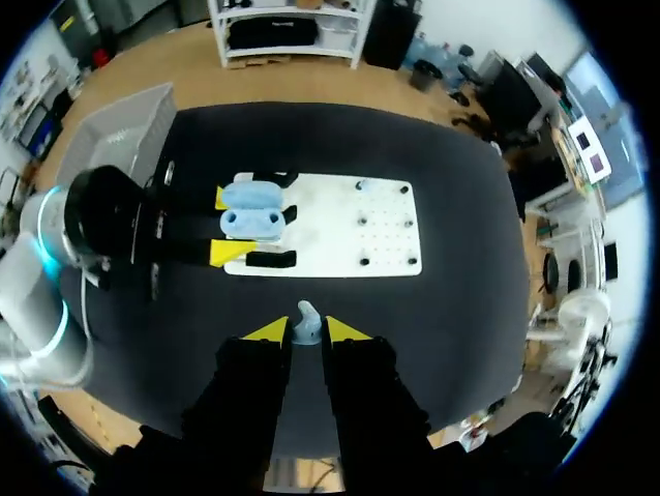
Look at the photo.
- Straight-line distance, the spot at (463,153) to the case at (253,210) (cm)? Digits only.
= 49.3
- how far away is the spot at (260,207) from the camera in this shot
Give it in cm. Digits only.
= 15.8
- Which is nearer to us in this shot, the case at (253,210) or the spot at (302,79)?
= case at (253,210)
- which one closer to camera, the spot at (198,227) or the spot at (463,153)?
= spot at (198,227)
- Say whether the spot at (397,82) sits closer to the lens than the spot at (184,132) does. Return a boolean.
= False
